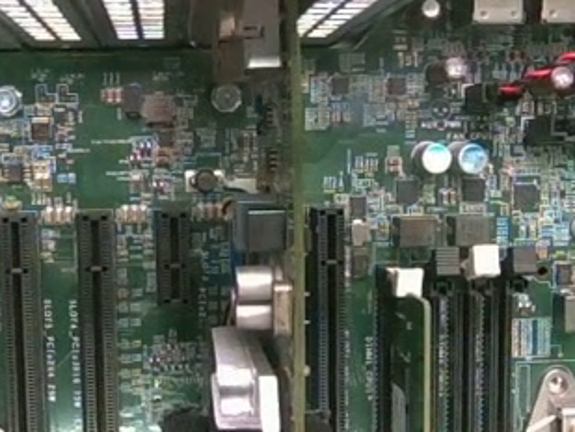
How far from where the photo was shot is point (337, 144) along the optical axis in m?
0.203

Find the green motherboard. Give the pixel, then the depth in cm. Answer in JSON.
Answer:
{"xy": [93, 166], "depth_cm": 19.2}

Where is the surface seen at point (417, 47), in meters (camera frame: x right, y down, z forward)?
(0.035, -0.046, 0.204)

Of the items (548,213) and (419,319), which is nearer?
(419,319)

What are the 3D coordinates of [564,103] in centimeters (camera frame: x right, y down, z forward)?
(7.6, -3.1, 21.1)

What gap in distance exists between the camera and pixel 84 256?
0.632ft

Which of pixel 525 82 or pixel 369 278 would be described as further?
pixel 369 278

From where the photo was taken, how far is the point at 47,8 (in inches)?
5.44

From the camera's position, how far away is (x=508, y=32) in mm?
206

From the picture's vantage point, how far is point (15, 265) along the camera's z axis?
18.8 centimetres

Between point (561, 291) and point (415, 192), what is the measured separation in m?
0.051

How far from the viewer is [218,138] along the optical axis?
0.197 metres

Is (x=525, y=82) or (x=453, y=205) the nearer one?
(x=525, y=82)

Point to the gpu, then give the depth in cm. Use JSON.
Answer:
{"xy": [293, 354], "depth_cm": 13.4}

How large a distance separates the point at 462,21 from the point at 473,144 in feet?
0.106

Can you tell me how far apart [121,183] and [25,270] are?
34mm

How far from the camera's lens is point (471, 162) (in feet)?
0.669

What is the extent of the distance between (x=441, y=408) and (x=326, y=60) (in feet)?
0.334

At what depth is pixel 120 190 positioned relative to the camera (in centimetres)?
19.4
